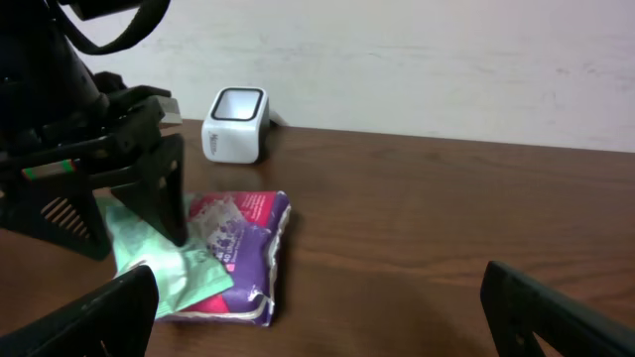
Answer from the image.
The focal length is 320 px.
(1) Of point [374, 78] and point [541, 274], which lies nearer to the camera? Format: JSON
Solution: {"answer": "point [541, 274]"}
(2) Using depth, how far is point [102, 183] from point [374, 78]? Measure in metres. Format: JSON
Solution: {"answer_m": 0.469}
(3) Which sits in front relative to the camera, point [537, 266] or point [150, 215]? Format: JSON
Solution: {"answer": "point [150, 215]"}
